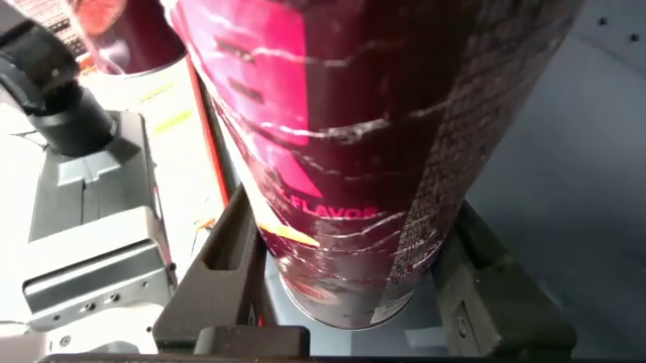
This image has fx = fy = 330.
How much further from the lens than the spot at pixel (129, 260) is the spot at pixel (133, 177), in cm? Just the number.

7.1

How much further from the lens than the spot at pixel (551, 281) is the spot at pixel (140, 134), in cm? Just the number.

30.3

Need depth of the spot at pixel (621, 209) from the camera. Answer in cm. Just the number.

18.8

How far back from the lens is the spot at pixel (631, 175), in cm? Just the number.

19.6

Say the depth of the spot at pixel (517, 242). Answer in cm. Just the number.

18.8

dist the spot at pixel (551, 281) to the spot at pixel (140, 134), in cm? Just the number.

50.5

